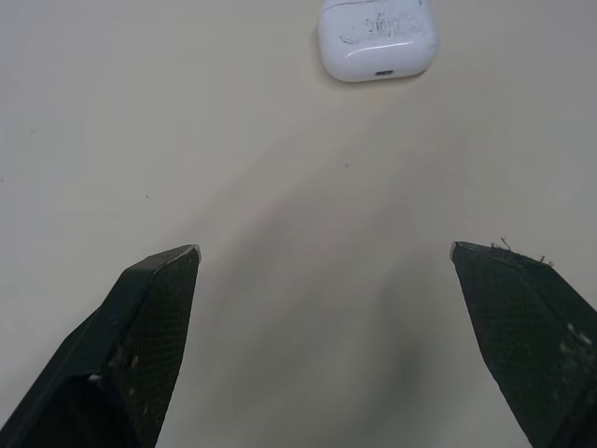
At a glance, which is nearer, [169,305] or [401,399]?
[169,305]

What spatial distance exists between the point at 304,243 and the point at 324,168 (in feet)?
0.103

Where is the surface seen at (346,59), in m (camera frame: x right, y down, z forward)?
(0.019, -0.063, 0.140)

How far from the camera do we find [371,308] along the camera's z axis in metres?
0.121

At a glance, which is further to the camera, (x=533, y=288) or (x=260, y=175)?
(x=260, y=175)

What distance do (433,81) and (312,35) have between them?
0.058 meters

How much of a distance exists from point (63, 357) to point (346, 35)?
13.6 centimetres

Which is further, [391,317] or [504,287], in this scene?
[391,317]

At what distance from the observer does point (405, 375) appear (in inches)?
4.40

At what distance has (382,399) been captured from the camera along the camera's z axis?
0.108 meters

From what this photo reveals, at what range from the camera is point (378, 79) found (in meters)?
0.152

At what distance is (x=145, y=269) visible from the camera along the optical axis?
0.244 feet

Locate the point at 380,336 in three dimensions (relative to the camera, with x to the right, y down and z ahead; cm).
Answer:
(2.7, 3.6, 11.7)

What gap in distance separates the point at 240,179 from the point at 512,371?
0.353 ft

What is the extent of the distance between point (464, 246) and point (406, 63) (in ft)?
0.271

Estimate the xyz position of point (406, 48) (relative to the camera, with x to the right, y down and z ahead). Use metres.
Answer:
(0.041, -0.067, 0.137)

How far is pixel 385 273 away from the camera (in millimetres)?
124

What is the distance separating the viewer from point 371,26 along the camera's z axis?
139 millimetres

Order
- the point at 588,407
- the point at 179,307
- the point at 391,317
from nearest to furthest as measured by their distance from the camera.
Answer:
1. the point at 588,407
2. the point at 179,307
3. the point at 391,317

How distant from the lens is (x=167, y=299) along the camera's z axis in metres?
0.076

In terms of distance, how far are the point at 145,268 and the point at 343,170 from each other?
0.089 meters

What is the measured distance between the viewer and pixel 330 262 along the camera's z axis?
0.131 metres

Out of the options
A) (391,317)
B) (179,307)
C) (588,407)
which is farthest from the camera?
(391,317)
